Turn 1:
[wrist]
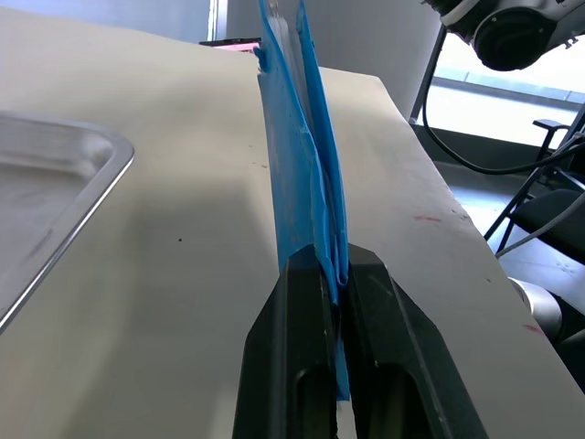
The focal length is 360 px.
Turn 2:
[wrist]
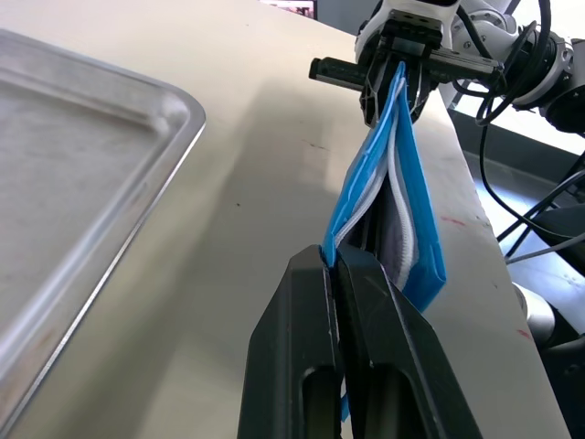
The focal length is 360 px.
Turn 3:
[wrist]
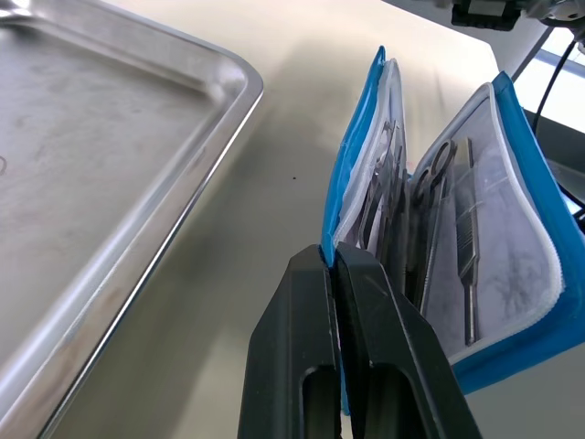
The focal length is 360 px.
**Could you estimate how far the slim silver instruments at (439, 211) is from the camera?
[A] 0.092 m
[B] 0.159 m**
B

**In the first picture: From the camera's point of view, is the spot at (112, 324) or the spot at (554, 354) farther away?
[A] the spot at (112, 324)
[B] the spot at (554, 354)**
B

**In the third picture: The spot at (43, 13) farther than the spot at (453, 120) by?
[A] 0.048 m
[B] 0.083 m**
B

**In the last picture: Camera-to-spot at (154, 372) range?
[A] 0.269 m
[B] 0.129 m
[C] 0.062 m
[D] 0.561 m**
B

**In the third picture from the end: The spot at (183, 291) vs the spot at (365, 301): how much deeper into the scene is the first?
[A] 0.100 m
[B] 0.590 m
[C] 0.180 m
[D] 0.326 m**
A

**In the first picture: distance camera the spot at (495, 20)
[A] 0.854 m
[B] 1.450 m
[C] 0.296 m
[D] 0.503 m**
C

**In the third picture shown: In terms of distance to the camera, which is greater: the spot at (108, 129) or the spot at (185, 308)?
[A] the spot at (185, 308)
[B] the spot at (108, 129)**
B

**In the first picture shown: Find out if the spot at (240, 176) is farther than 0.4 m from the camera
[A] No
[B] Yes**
A

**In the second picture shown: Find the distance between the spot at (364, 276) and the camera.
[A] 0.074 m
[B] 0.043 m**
A

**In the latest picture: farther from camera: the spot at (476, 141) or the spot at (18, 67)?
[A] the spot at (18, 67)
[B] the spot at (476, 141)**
A

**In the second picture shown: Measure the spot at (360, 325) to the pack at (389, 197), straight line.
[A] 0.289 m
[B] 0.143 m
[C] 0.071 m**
C

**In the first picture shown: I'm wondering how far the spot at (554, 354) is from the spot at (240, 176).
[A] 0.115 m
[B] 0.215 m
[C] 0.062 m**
B

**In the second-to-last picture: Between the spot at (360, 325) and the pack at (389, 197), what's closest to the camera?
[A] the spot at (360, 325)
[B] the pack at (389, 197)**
A

